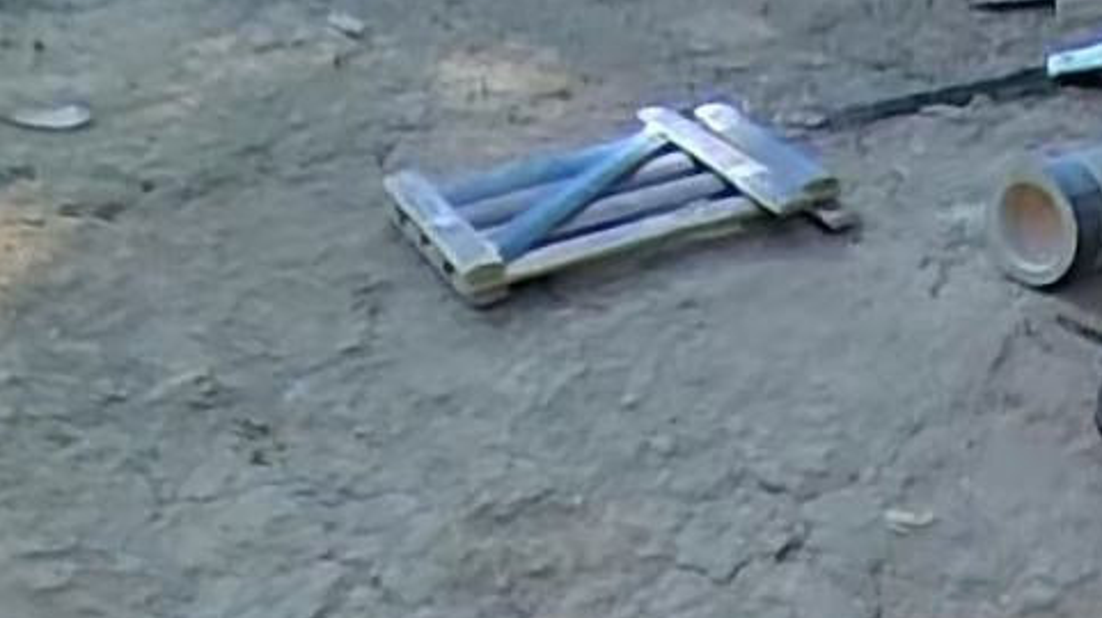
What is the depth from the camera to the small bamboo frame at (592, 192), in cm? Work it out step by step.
Edges: (413, 246), (819, 161)
Real size parallel to the image plane ≈ 36.4 cm
Size in pixels = √((819 - 413)² + (246 - 161)²) = 415 px
Focal length ≈ 1410 px
Distance = focal length · real size / size in pixels = 1410 · 36.4 / 415 = 123.7 cm
